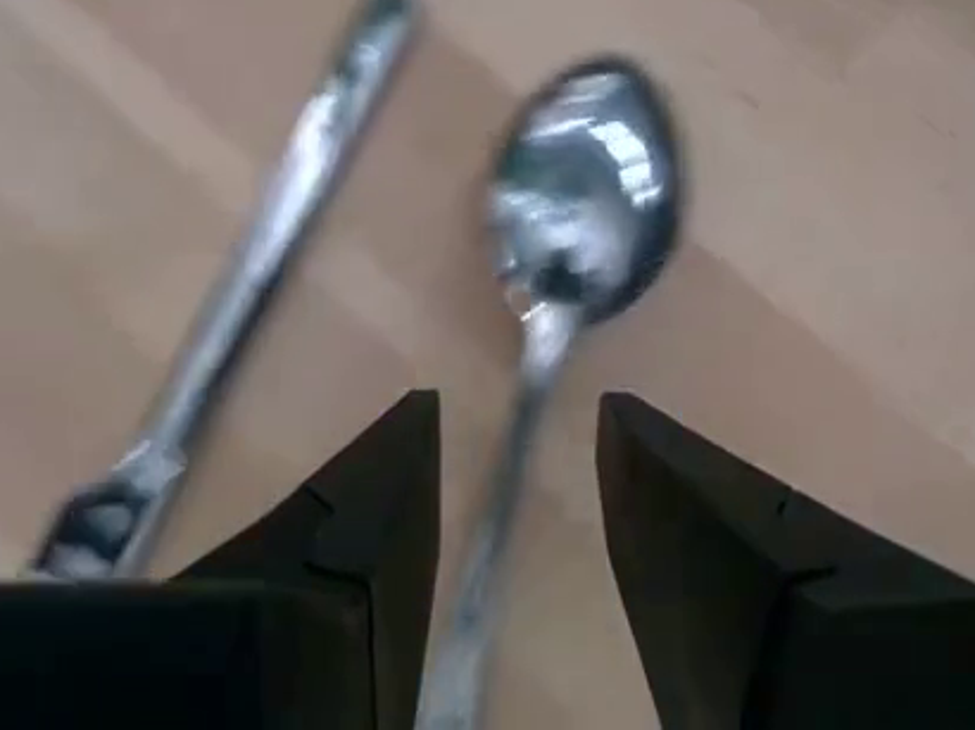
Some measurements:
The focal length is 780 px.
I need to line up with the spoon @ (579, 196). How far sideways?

16 millimetres right

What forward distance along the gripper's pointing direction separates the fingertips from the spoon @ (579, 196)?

62 millimetres

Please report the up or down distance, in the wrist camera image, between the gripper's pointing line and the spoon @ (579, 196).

19 millimetres up

